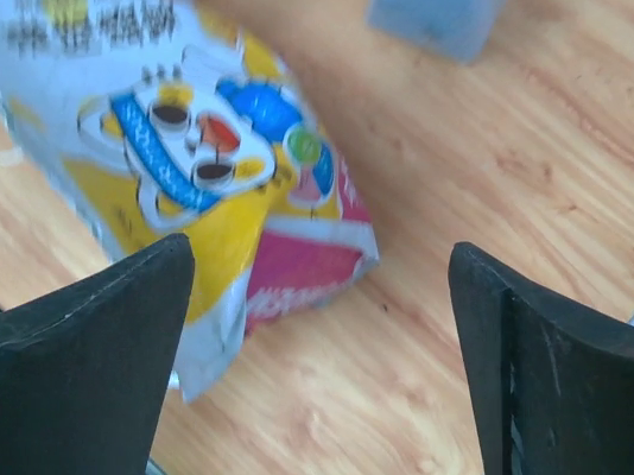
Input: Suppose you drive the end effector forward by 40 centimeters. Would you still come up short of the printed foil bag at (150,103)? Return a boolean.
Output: false
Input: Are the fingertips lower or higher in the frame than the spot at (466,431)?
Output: higher
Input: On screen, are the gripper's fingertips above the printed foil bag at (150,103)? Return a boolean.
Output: false
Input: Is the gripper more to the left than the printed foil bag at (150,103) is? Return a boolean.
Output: false
